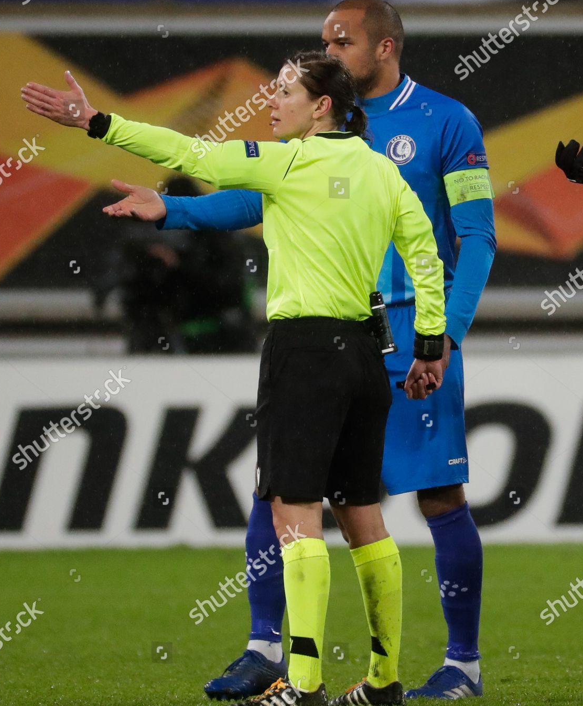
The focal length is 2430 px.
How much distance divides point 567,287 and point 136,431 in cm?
500

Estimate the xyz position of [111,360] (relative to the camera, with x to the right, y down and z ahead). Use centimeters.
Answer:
(-111, 5, 1506)

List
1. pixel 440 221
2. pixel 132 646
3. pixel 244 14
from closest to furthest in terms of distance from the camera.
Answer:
pixel 440 221, pixel 132 646, pixel 244 14

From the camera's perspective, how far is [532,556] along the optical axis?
14.0m

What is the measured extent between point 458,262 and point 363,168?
122cm

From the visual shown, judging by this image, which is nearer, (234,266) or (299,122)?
(299,122)

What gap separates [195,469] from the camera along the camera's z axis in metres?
14.5

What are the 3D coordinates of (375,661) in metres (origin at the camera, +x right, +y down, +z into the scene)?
(0.22, 0.80, 6.30)

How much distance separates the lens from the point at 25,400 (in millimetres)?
14735

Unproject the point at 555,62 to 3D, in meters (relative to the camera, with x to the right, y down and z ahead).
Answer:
(2.17, -2.39, 20.02)

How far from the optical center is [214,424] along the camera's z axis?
14.7 meters

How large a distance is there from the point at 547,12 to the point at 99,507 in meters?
7.49

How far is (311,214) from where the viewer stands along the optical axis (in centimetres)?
620

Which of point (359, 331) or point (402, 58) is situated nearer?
point (359, 331)

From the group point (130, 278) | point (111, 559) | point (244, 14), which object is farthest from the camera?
point (244, 14)

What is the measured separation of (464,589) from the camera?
7.31 meters

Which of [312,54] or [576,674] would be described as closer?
[312,54]

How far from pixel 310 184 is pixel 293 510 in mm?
827

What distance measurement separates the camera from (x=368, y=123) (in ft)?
25.1

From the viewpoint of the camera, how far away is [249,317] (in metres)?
16.3

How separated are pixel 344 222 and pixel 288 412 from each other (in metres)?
0.52

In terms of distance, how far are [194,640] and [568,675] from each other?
7.00ft

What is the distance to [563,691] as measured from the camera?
7148mm
